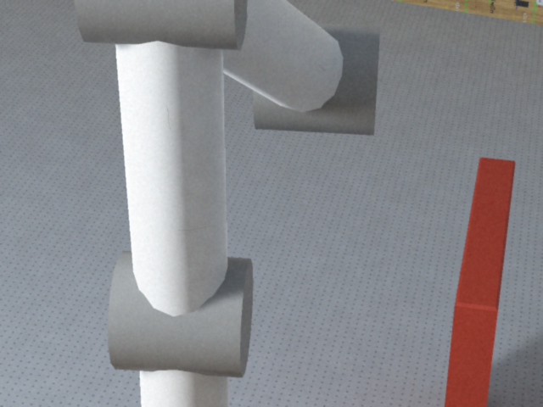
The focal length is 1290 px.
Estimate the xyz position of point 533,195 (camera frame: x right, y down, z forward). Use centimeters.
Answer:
(61.2, -1.9, 302.8)

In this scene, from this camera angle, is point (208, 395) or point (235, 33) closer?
point (235, 33)

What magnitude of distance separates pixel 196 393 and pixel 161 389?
0.024m

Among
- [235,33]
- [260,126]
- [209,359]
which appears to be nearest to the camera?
[235,33]

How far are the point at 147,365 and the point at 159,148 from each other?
16.9 centimetres

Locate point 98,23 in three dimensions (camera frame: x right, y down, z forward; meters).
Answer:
(-0.094, -0.098, 0.702)

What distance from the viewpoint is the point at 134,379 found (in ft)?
7.906

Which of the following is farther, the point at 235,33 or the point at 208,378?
the point at 208,378

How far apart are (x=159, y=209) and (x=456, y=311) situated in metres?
1.061

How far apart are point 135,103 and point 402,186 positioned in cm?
234.2

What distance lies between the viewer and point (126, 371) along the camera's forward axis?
95.64 inches

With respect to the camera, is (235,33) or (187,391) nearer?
(235,33)

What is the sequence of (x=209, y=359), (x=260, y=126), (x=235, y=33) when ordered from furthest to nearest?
(x=260, y=126) → (x=209, y=359) → (x=235, y=33)

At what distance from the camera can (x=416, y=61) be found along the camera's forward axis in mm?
3688

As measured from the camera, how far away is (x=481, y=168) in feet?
6.940

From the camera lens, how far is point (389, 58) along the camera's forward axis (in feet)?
12.143

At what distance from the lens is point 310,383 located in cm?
240.5

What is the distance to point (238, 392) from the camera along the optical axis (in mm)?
2381

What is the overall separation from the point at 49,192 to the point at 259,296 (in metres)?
0.645

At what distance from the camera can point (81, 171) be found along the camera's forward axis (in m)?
3.101

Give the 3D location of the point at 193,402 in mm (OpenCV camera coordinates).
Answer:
(-53, 134, 872)

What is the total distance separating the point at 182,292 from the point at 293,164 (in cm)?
232.9

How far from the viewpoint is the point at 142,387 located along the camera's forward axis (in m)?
0.893
